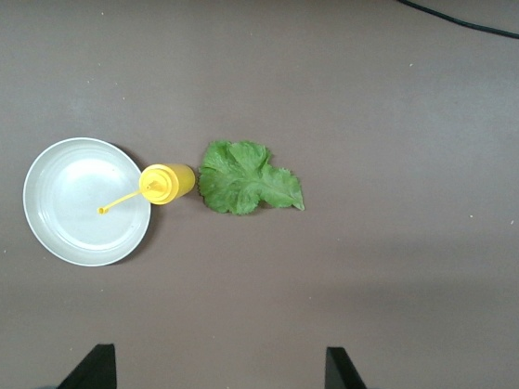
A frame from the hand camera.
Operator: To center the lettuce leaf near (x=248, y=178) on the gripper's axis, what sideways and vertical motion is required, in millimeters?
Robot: Move 16 mm to the right and 84 mm up.
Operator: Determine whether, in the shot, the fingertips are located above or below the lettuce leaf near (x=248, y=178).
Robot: In the shot, the fingertips are below the lettuce leaf near (x=248, y=178).
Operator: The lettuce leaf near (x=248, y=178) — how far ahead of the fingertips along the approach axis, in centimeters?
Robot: Estimated 39.5 cm.
